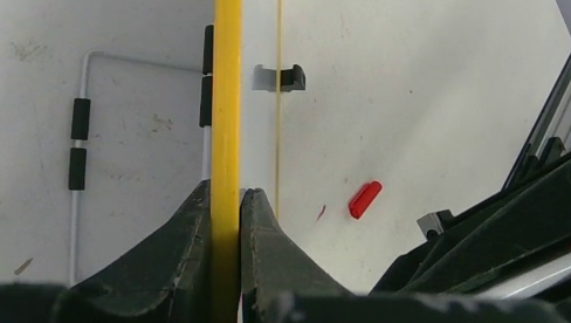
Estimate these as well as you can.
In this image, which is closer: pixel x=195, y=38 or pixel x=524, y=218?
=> pixel x=524, y=218
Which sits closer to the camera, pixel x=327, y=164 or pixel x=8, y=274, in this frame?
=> pixel x=8, y=274
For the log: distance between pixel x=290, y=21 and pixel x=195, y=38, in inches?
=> 3.7
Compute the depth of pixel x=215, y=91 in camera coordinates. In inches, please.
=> 4.5
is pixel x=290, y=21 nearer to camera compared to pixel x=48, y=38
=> No
